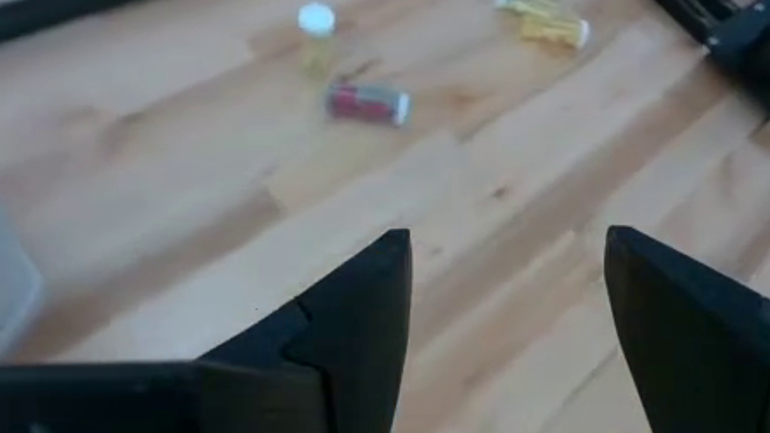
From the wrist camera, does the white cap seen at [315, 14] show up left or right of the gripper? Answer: left
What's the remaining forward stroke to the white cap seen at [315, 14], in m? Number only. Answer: 0.330
